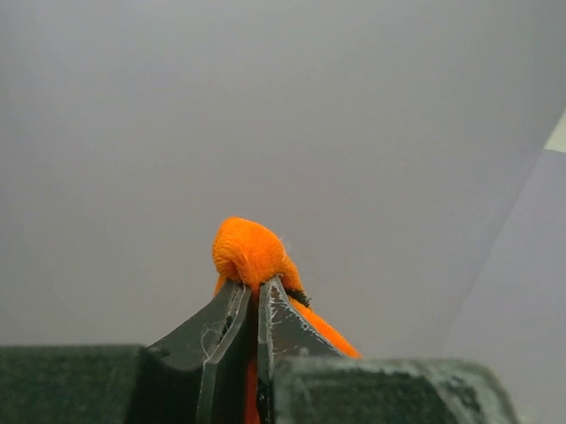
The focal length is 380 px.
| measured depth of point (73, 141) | 22.8in |
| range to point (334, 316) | 34.3in |
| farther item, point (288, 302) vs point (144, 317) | Point (144, 317) |
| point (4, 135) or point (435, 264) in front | Point (4, 135) |
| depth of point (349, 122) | 28.5in |
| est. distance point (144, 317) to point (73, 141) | 13.6in |
